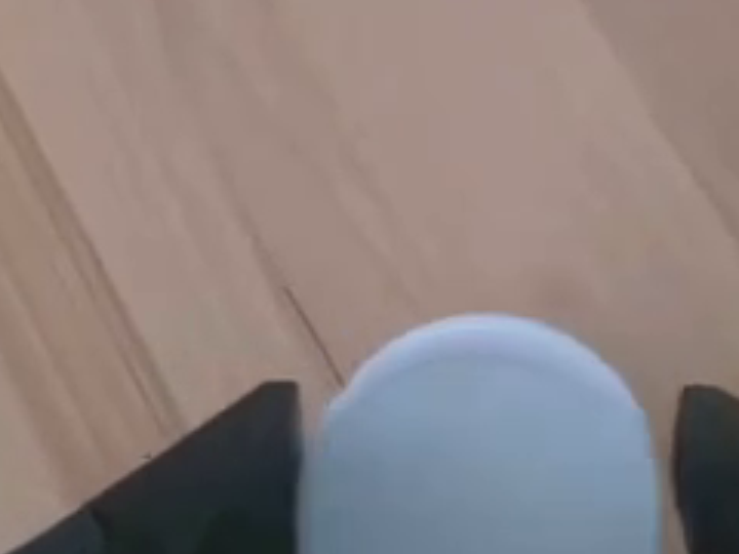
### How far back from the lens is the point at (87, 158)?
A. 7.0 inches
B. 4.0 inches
A.

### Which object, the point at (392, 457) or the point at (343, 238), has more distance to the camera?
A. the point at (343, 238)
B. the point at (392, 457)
A.

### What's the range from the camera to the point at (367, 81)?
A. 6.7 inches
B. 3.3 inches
A.

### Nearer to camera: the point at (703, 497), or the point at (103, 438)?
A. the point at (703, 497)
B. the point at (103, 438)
A.

